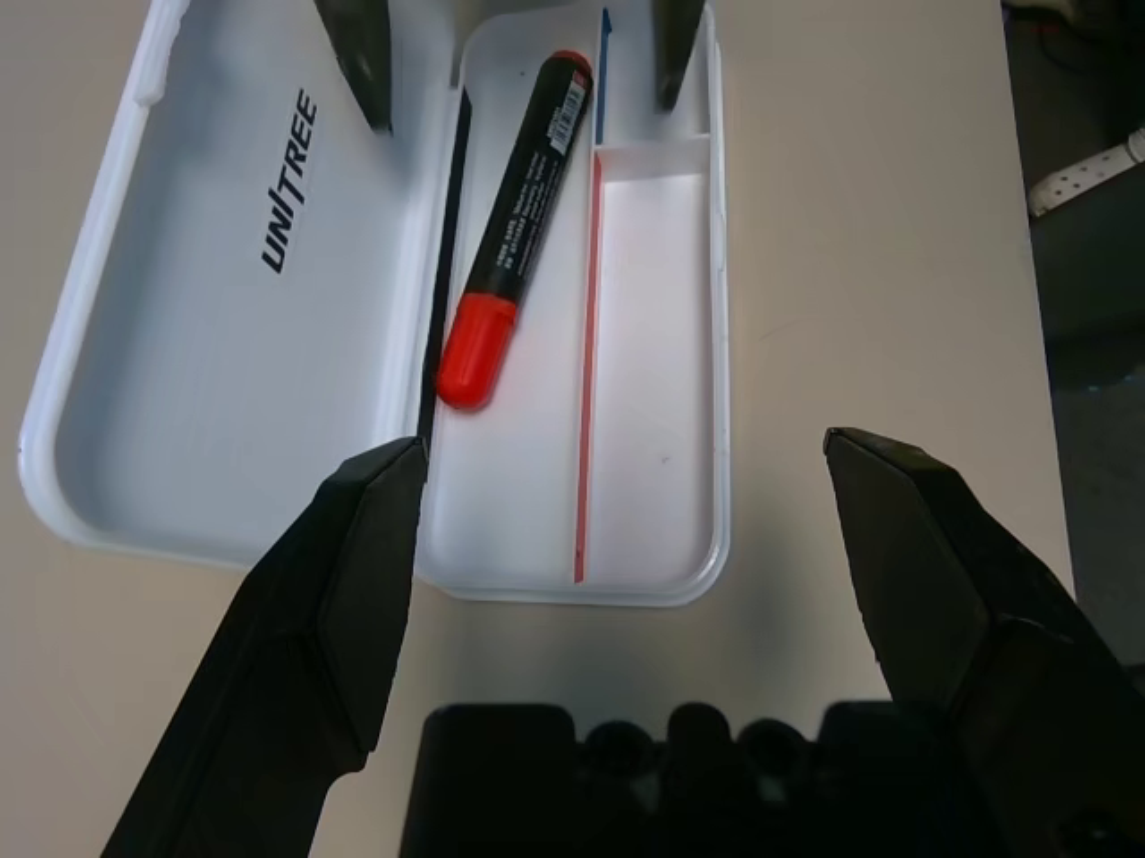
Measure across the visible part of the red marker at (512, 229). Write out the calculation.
True size ≈ 1.7 cm
Edges: (488, 221), (542, 239)
Apparent size = sqrt((542 - 488)^2 + (239 - 221)^2) = 57 px
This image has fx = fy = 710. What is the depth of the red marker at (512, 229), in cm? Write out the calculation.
Distance from the camera = focal length * true size / apparent size = 710 * 1.7 / 57 = 21.2 cm
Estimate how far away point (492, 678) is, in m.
0.182
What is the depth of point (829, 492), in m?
0.183
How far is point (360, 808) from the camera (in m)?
0.177
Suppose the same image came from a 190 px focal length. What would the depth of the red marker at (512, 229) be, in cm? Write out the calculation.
Distance from the camera = focal length * true size / apparent size = 190 * 1.7 / 57 = 5.7 cm
